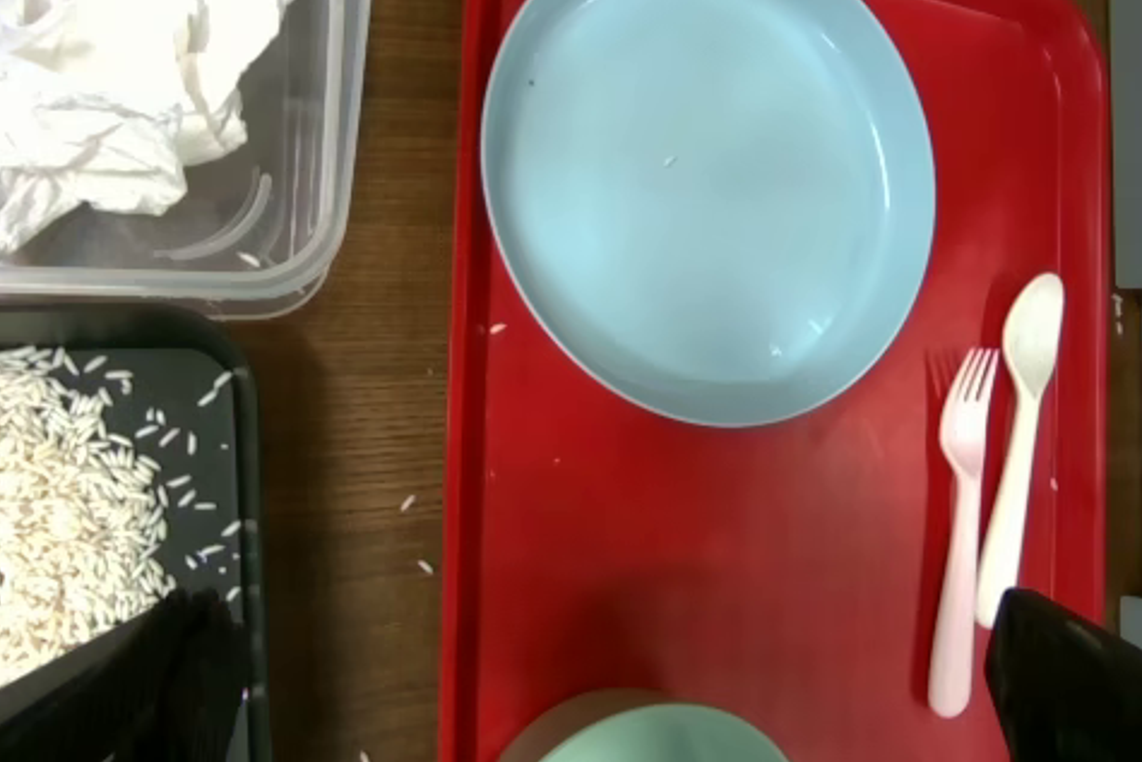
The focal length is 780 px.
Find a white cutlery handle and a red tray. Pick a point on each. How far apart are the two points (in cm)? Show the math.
White cutlery handle: at (948, 688), depth ≈ 33.0 cm
Red tray: at (693, 563), depth ≈ 29.7 cm
Gap across the image ≈ 12.8 cm
Depth gap = 33.0 − 29.7 = 3.3 cm
Distance = √(gap across the image² + depth gap²) = √(12.8² + 3.3²) = 13.2 cm
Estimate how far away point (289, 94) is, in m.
0.246
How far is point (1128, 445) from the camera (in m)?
0.385
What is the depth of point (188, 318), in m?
0.232
